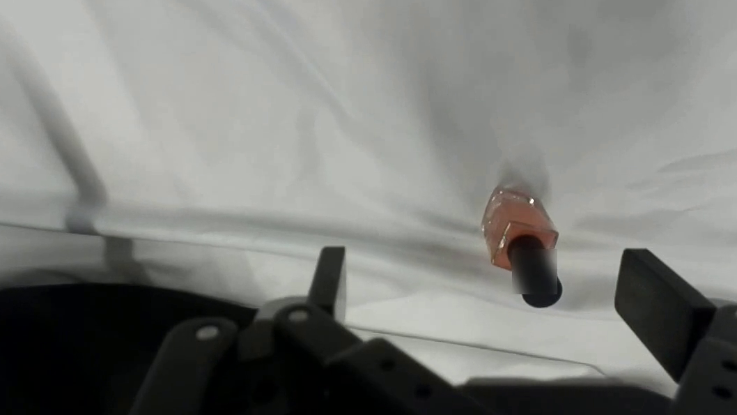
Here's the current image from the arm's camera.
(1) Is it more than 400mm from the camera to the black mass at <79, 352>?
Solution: No
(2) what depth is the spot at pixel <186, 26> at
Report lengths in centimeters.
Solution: 26.1cm
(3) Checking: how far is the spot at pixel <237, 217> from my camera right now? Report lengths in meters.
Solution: 0.303m
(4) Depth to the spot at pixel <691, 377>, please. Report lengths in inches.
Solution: 3.4in
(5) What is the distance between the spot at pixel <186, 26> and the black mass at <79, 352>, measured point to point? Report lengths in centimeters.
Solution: 17.0cm
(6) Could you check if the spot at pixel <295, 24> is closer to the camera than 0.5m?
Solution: Yes
